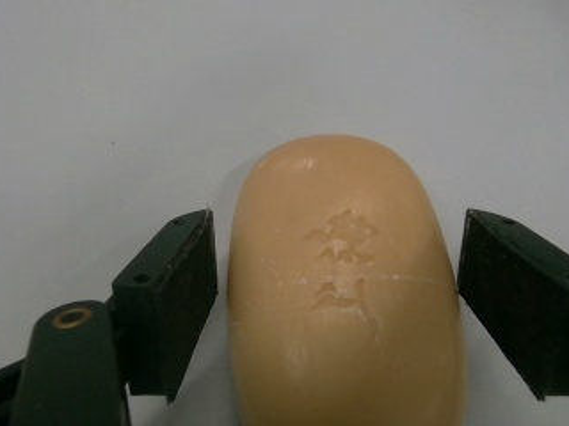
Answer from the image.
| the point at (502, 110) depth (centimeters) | 14.2 |
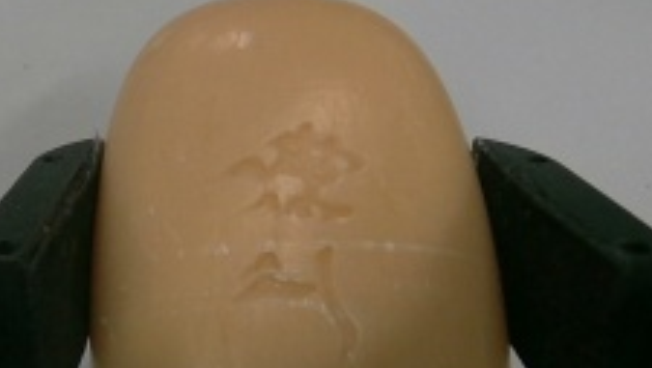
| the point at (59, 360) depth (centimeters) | 7.2 |
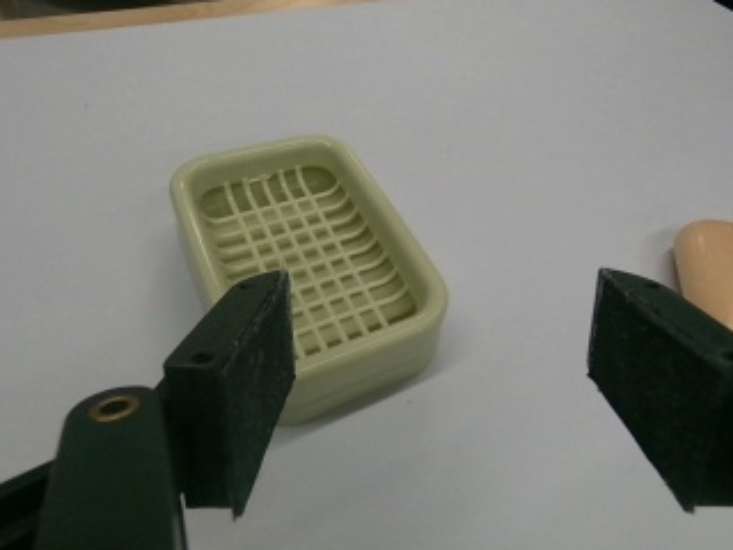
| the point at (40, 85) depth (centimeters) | 30.7 |
